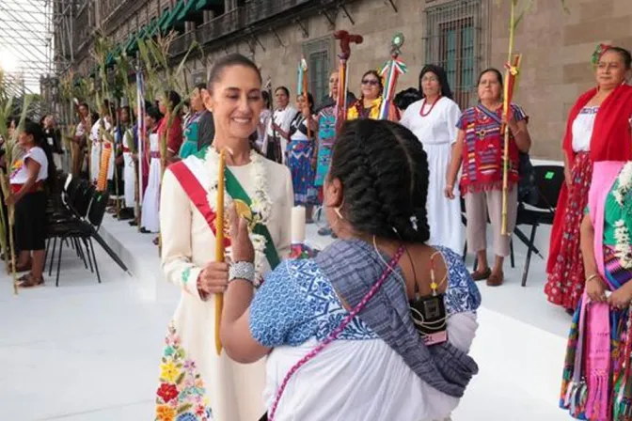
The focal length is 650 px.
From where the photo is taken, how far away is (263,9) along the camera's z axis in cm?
1625

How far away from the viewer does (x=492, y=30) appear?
845 cm

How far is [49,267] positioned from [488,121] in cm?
451

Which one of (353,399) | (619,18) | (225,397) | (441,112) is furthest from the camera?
(619,18)

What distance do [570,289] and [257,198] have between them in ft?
7.69

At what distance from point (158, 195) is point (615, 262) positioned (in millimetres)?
5308

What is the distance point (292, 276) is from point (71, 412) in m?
2.50

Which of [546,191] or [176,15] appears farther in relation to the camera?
[176,15]

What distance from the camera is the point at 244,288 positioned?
4.10ft

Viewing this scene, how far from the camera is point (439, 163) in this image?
4703 millimetres

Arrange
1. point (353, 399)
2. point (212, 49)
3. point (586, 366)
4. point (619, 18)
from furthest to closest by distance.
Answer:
point (212, 49) → point (619, 18) → point (586, 366) → point (353, 399)

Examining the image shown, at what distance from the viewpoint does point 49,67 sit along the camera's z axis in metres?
31.9

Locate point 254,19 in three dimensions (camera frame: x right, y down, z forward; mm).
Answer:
(-1589, -4936, 16859)

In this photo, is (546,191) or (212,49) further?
(212,49)

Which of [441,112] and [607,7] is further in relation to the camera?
[607,7]

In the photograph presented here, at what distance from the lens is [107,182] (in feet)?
29.6

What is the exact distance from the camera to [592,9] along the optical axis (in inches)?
266

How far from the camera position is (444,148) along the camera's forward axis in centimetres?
468

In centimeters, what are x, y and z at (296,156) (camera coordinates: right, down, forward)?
(-20, -57, 690)

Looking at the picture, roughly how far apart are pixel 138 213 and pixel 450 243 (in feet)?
13.3

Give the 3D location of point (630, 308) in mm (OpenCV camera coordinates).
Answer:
(1139, 356, 2367)

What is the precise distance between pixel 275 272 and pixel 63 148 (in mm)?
14770

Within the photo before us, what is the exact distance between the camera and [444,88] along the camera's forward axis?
183 inches
